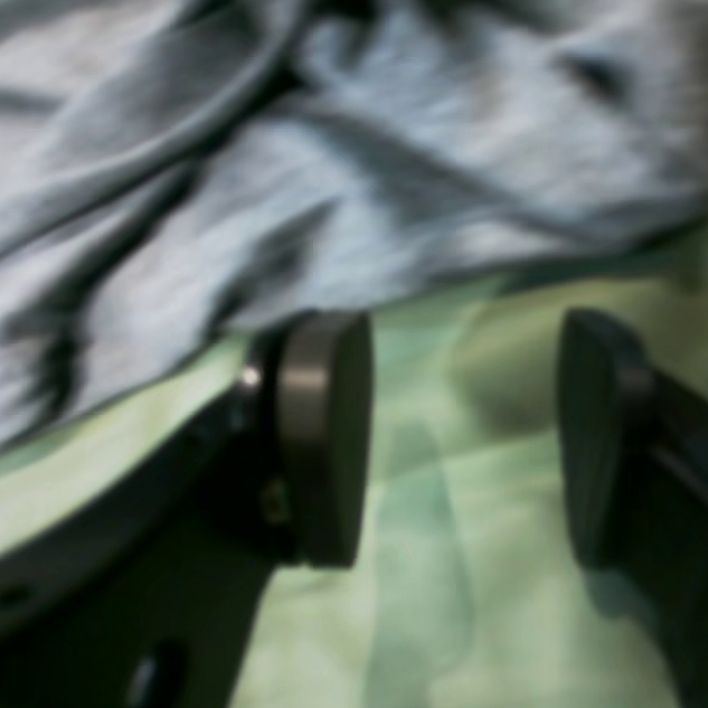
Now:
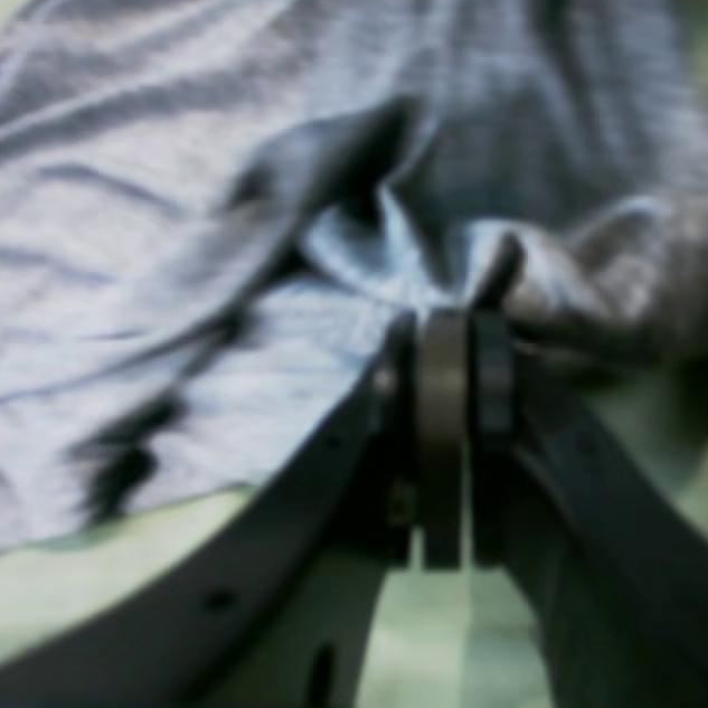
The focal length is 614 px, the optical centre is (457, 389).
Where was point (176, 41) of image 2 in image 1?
out of view
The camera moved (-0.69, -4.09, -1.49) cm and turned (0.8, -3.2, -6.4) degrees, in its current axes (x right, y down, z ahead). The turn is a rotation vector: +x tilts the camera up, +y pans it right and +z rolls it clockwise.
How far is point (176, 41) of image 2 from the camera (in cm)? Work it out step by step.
In image 1: out of view, so can't triangulate
Depth by eye: about 27.6 cm
